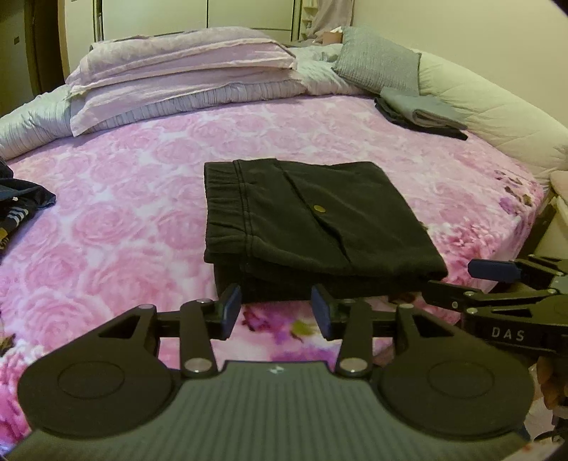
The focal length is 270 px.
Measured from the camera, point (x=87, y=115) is 54.1 centimeters away.
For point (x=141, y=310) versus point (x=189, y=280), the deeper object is point (x=189, y=280).
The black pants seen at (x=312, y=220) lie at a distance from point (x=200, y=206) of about 18.4 centimeters.
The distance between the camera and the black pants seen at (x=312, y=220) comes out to 27.7 centimeters.
